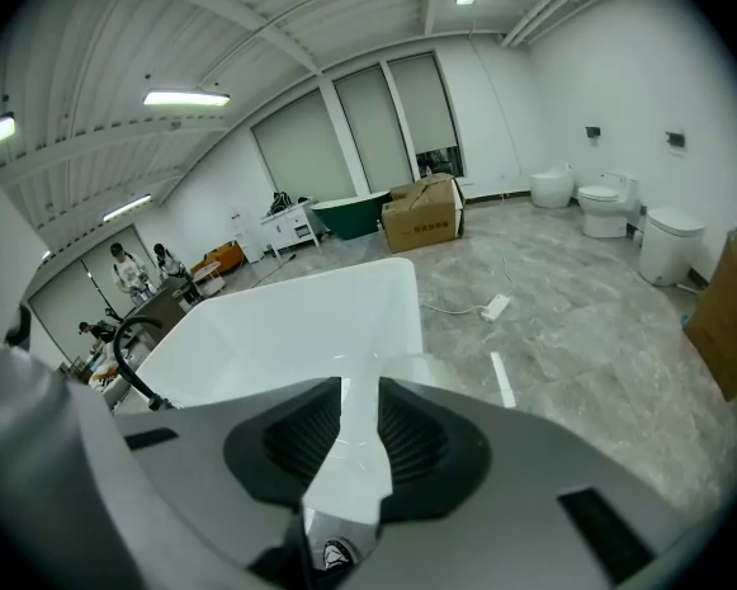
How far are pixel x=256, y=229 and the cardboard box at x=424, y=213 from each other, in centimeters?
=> 367.6
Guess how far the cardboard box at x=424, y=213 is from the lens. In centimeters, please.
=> 178.7
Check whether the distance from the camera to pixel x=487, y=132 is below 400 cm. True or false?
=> True.
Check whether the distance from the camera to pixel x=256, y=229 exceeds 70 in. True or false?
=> True.
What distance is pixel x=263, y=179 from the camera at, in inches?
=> 122.3
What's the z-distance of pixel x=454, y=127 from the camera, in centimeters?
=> 225.0
